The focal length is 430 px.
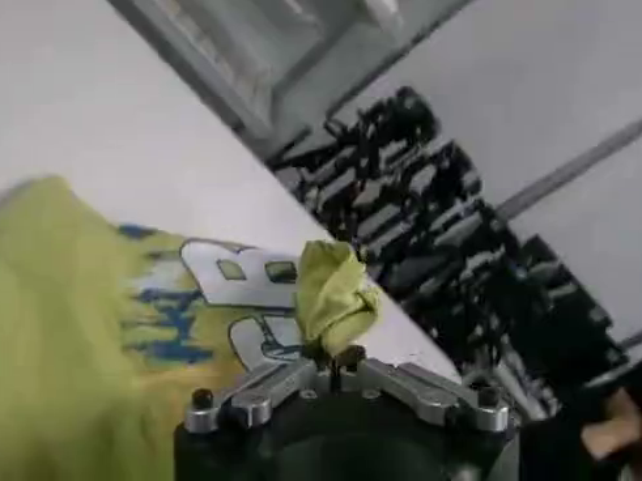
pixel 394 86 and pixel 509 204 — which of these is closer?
pixel 394 86

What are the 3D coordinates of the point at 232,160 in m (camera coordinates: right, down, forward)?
(-0.103, -0.092, 0.495)

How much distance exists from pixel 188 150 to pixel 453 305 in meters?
1.321

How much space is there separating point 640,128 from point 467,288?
1007 mm

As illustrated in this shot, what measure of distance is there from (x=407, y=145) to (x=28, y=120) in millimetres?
937

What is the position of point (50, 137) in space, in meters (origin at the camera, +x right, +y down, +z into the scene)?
(-0.164, -0.062, 0.254)

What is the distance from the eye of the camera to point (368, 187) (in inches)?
49.90

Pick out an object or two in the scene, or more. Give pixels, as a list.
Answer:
- fabric (334, 294)

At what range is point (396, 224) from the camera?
1394 mm

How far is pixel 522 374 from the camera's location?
1.811m

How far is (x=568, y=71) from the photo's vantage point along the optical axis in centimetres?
163.0

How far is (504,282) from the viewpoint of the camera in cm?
160.9

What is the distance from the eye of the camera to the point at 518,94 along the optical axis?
1.657 meters

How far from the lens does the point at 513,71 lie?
160.3 cm

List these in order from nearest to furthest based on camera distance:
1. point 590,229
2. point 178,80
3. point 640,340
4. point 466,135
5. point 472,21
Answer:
point 178,80 → point 472,21 → point 466,135 → point 590,229 → point 640,340

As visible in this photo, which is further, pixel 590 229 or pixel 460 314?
pixel 590 229

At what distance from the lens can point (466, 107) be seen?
165.6 cm

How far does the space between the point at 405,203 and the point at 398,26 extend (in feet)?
1.822
